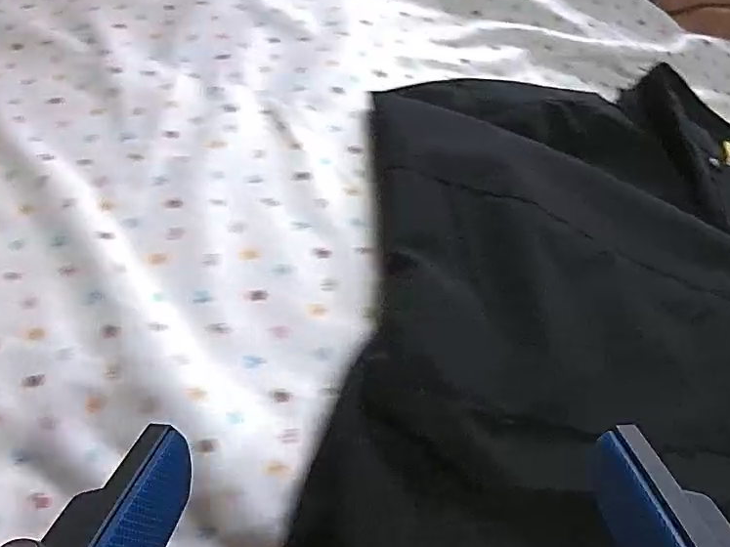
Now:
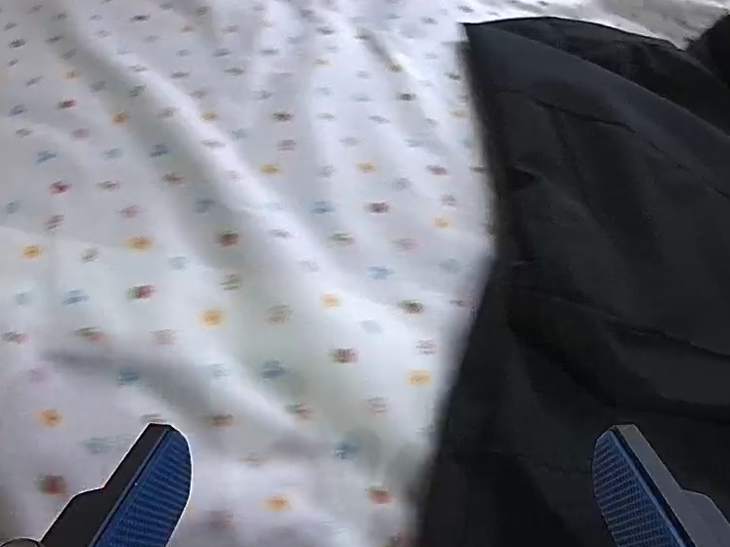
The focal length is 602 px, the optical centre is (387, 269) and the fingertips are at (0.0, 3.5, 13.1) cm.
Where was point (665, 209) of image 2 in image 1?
[559, 286]
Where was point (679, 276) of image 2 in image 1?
[567, 358]
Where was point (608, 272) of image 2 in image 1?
[482, 359]
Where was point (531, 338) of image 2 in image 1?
[397, 426]
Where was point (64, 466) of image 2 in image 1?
out of view
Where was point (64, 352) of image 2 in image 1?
out of view
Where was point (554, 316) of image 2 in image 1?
[417, 409]
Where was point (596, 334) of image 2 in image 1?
[459, 426]
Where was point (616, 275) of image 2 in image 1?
[491, 362]
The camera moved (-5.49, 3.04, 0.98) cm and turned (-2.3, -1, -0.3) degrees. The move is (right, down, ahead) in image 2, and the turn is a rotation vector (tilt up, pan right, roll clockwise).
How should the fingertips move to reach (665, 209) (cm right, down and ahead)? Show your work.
Match in image 1: (559, 286)
Lens distortion: too large to triangulate
Depth ≈ 31.4 cm
Right of the camera ≈ 15.7 cm
Down from the camera ≈ -3.4 cm
Offset = (right, down, depth) - fingertips = (15.7, -3.4, 31.4) - (0.0, 3.5, 13.1) = (15.7, -6.9, 18.3) cm
Between the fingers? no
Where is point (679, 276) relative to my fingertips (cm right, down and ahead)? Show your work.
Match in image 1: (567, 358)
Lens distortion: too large to triangulate
Depth ≈ 29.0 cm
Right of the camera ≈ 15.3 cm
Down from the camera ≈ 0.4 cm
Offset = (right, down, depth) - fingertips = (15.3, 0.4, 29.0) - (0.0, 3.5, 13.1) = (15.3, -3.1, 15.9) cm
Between the fingers? no
